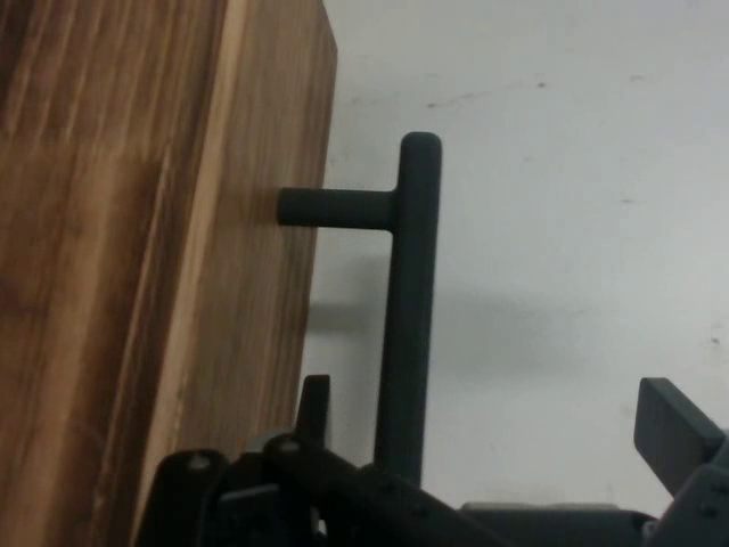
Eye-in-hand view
Estimate depth: the handle @ (409,309). Give it in millimetres.
Answer: 226 mm
Estimate the true distance between point (535,340) and the handle @ (409,309). Give it in millimetres.
Answer: 87 mm
Estimate depth: point (621,212). Give it in millimetres.
Answer: 298 mm
From the camera, how far is point (676,180) (millimetres)?
Answer: 298 mm
